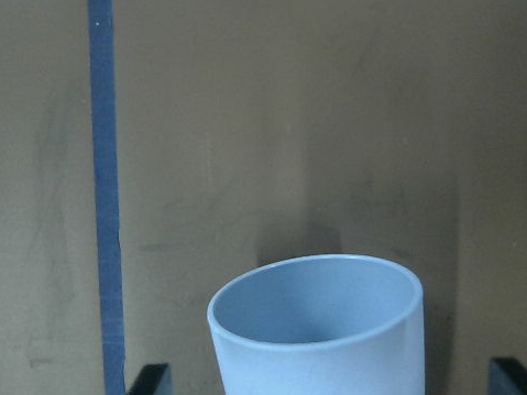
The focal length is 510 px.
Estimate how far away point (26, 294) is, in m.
0.22
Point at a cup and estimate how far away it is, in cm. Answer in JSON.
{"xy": [348, 386], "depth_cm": 15.7}
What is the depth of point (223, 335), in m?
0.17
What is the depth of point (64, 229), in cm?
22.1
